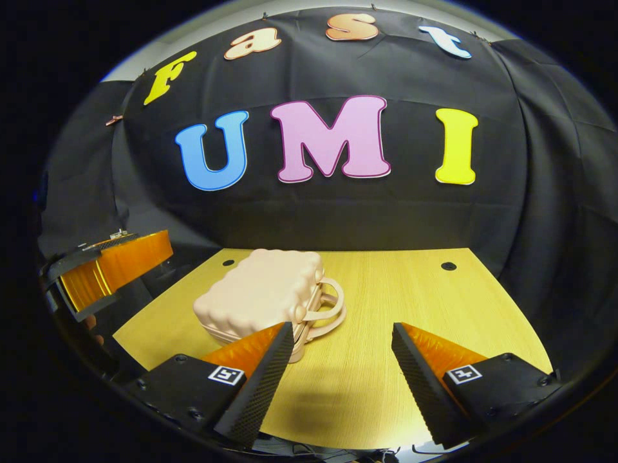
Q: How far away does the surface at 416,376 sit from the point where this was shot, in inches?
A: 2.8 in
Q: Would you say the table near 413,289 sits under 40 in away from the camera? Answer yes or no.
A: yes
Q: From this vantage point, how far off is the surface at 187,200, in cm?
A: 75.6 cm
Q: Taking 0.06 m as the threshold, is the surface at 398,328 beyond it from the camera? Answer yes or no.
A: yes
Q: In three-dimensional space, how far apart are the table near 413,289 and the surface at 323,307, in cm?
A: 26.1 cm
